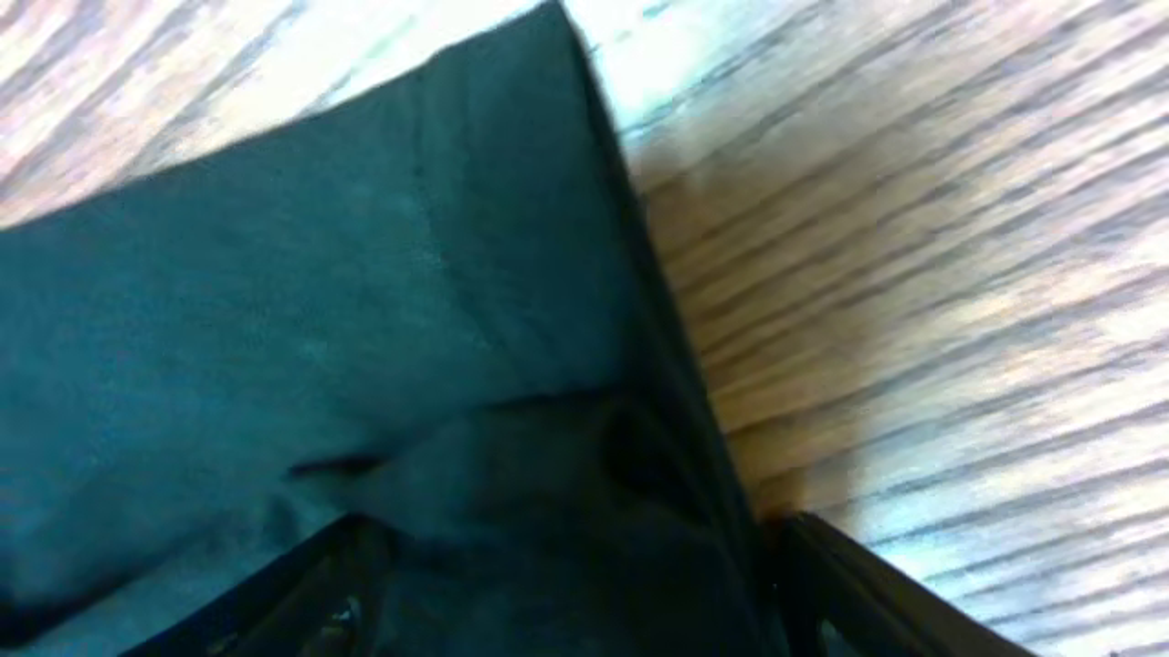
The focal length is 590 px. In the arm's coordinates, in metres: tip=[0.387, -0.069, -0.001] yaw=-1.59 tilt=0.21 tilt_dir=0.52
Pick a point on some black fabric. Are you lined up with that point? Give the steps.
Black fabric: at (342, 325)
Where the gripper would land: (577, 543)
Error right in the image: about -0.038 m
Error up in the image: about 0.034 m
Image right, in the arm's axes = (cos(yaw), sin(yaw)) = (cos(-1.59), sin(-1.59)) = (-0.019, -1.000)
Image up, in the arm's axes = (-sin(yaw), cos(yaw)) = (1.000, -0.019)
Move = error right * image right + error up * image up = -0.038 * (-0.019, -1.000) + 0.034 * (1.000, -0.019) = (0.035, 0.037) m
New position = tip + move = (0.387, -0.069) + (0.035, 0.037) = (0.422, -0.032) m
Distance to move = sqrt(0.035^2 + 0.037^2) = 0.051 m
Lined up (within 0.02 m)? 0.051 >= 0.02, so no
